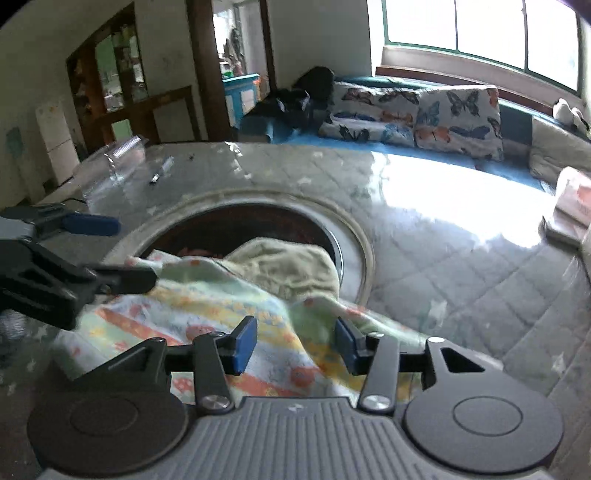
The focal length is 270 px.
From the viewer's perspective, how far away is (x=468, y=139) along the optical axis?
1.299 meters

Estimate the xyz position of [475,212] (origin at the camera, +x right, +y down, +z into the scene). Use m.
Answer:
(0.232, -0.056, 0.295)

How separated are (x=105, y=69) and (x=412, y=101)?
4328 mm

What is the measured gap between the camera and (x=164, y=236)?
12.41 inches

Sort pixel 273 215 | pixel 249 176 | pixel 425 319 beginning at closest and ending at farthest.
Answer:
pixel 425 319 → pixel 273 215 → pixel 249 176

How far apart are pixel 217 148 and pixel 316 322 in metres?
0.514

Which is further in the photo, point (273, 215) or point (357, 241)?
point (273, 215)

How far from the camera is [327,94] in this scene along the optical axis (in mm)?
1598

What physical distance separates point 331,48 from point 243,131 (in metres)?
1.003

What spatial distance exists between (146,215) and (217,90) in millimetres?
2585

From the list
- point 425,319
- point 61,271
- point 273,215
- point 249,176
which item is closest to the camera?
point 61,271

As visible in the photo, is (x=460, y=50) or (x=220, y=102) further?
(x=220, y=102)

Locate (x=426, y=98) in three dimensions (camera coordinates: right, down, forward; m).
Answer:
(0.801, -0.972, 1.342)

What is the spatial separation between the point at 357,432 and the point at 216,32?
3.061 metres

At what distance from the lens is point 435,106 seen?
4.392 ft

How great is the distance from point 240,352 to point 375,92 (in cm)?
182.0

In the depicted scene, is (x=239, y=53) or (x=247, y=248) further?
(x=239, y=53)

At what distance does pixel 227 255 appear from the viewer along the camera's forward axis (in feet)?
0.910

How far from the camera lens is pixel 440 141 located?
1360mm

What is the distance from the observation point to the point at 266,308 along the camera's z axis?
19.0cm

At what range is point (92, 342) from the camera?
163 mm

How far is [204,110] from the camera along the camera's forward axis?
2.352 metres

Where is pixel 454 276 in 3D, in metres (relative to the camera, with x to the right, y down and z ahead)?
(0.144, 0.018, 0.220)
